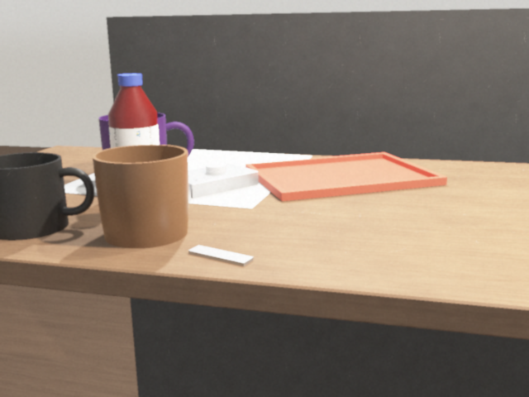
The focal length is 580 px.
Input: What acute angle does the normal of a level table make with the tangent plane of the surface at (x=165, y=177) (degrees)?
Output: approximately 1°
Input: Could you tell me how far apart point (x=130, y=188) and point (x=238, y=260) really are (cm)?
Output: approximately 13.2 cm
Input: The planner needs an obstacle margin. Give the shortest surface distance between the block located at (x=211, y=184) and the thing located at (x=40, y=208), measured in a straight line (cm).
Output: approximately 14.6 cm
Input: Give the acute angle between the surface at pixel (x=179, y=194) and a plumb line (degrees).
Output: approximately 3°
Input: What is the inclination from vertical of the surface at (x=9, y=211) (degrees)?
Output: approximately 0°
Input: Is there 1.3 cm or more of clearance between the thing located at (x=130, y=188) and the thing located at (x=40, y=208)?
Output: yes
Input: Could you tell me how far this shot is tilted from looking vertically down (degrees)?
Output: approximately 74°
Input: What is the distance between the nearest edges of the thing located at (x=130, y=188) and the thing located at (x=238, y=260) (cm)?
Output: approximately 3.3 cm
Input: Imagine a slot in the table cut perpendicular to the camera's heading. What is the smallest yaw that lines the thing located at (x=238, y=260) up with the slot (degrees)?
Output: approximately 31°
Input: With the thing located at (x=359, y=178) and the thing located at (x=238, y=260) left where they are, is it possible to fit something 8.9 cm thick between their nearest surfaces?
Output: yes
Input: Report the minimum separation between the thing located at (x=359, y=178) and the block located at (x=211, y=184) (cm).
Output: approximately 0.6 cm
